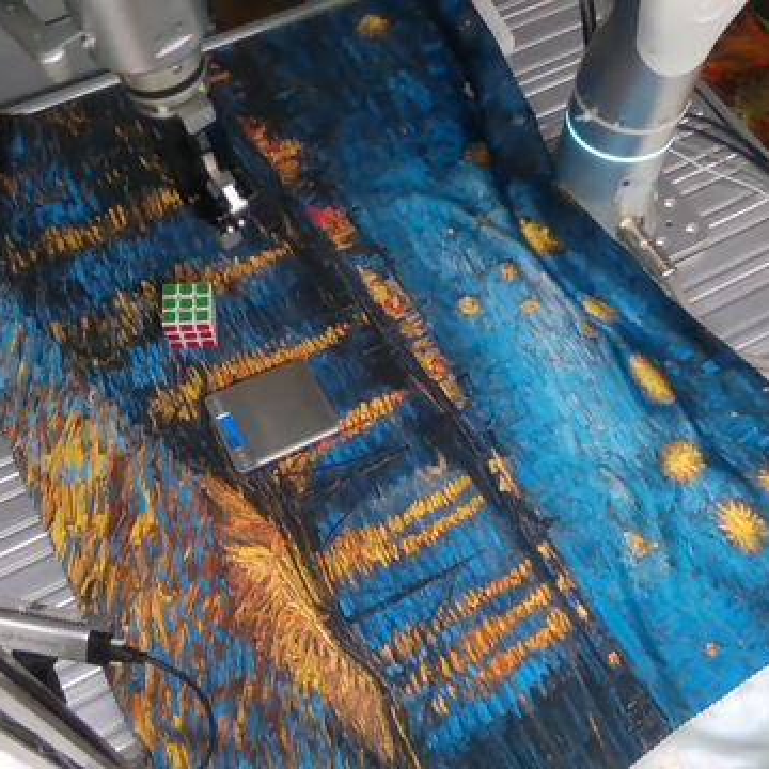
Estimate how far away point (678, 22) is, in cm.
90.7
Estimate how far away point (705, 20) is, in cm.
91.8
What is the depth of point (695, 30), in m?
0.926
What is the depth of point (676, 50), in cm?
94.5
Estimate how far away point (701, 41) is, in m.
0.947
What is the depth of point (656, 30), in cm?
91.6
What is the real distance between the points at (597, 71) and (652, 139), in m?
0.103
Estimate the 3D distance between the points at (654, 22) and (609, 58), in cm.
8.8
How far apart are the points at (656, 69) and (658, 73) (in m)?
0.007
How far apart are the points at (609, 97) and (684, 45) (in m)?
0.098
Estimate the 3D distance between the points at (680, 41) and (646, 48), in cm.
3.1
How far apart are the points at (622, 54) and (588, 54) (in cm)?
6.2
